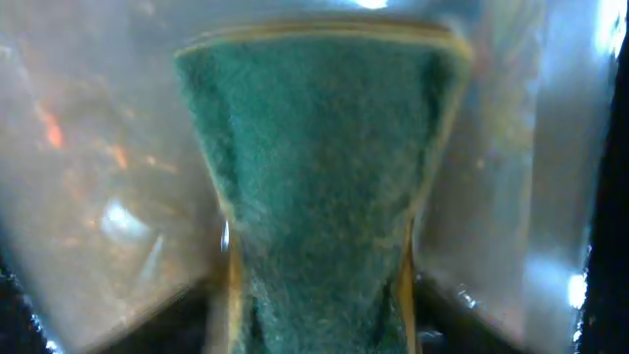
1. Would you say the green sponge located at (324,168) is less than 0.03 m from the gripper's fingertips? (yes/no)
no
